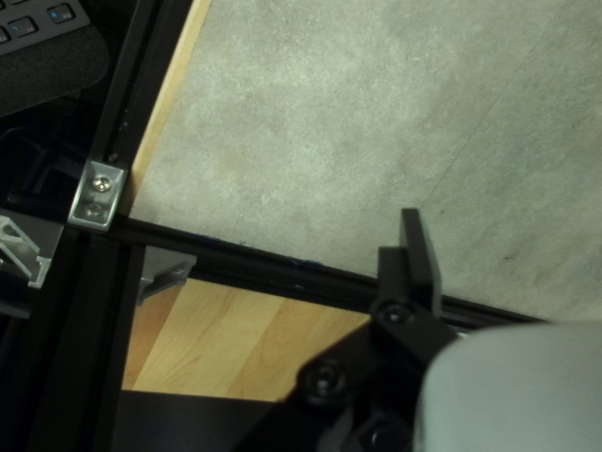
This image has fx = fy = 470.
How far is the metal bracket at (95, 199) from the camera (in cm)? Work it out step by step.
True size ≈ 3.4 cm
Edges: (87, 227), (107, 164)
Size in the image = √((107 − 87)² + (227 − 164)²) = 66 px
Distance from the camera = focal length × true size ÷ size in the image = 470 × 3.4 ÷ 66 = 24.2 cm
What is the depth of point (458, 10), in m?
0.251
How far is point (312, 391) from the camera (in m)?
0.092
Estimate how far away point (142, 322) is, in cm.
32.9
